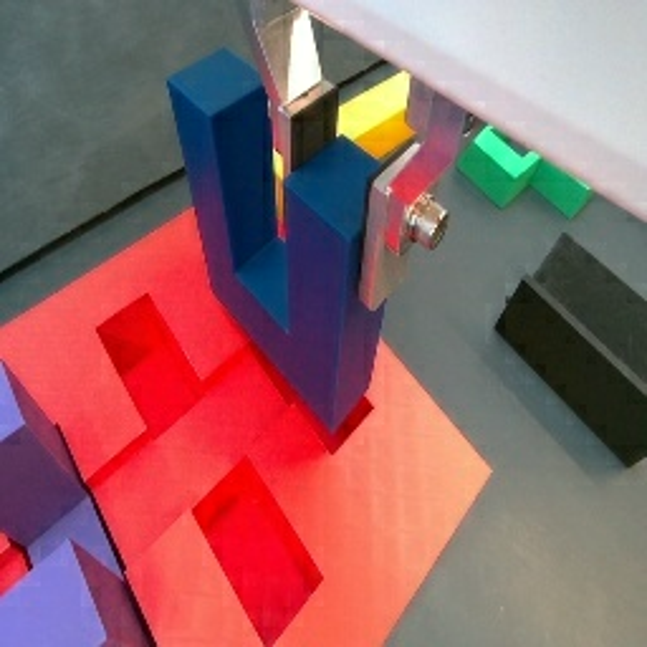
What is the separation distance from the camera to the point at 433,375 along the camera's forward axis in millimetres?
305

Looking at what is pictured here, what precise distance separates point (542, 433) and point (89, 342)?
12.18 inches

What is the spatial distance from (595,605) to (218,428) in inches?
9.55

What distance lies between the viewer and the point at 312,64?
13.3 cm

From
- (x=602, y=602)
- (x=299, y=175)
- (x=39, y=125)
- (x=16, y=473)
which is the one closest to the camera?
(x=299, y=175)

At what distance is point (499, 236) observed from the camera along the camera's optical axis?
0.383 m

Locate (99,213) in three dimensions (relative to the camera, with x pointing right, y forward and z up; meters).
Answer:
(-0.190, 0.345, 0.074)

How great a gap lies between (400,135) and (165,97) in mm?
238

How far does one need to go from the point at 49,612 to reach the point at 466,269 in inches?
13.37

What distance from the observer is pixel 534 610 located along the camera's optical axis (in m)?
0.236

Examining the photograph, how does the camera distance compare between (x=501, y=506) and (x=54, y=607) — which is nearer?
(x=54, y=607)

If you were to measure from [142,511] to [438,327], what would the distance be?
238 mm

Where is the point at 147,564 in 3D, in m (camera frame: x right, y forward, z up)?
(-0.077, 0.181, -0.082)

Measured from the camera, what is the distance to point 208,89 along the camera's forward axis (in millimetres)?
160

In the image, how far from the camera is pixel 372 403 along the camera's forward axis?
0.229 m

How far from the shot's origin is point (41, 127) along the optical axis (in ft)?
1.011

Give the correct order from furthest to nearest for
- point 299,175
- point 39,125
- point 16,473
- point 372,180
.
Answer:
point 39,125
point 16,473
point 299,175
point 372,180

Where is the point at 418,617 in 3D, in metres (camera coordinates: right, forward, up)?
(0.060, 0.229, -0.128)

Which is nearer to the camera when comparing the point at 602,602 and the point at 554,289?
the point at 602,602

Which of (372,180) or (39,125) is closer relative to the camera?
(372,180)

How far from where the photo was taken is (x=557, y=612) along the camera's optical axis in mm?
237

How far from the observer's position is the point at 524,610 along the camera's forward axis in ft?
0.774

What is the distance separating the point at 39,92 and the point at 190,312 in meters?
0.200
